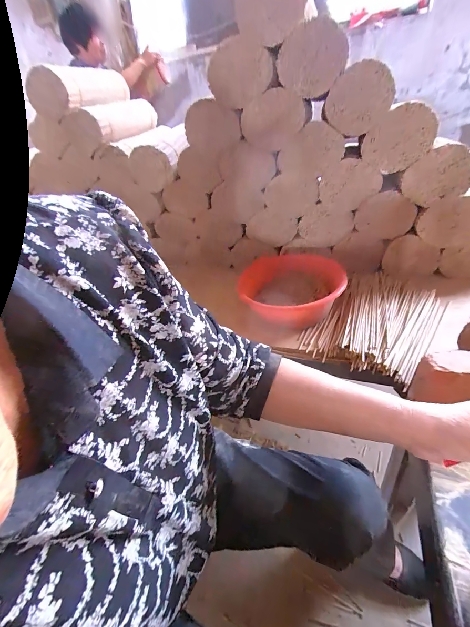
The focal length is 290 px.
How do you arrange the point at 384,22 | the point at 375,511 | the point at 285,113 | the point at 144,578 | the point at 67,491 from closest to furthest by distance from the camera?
the point at 67,491, the point at 144,578, the point at 375,511, the point at 285,113, the point at 384,22

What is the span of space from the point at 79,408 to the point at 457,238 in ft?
2.847

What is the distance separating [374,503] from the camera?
379 mm

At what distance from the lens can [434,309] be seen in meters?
0.675

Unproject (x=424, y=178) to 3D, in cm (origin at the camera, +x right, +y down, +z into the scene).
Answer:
(43.5, -30.9, 67.5)

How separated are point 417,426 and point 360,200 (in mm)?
623

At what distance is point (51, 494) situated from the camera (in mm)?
151

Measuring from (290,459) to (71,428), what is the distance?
0.352 metres

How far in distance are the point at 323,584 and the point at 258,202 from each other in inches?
37.79

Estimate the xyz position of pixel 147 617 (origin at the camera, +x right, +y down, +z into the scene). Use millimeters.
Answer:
(-78, 271, 263)

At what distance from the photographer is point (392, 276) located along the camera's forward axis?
839 millimetres

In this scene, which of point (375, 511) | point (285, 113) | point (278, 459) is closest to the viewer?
point (375, 511)

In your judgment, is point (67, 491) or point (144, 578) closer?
point (67, 491)

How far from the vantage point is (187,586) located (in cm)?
33.0

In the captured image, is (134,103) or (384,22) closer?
(134,103)

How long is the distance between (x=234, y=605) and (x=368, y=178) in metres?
1.043

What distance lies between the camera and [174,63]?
210.3 cm

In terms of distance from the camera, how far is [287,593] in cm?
67.2

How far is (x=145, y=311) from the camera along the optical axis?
26.7cm

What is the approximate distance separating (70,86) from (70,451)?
1071mm

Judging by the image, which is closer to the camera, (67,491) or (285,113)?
(67,491)

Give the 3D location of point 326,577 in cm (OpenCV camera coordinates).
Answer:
(21.0, 60.7, 67.7)

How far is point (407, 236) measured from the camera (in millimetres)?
761
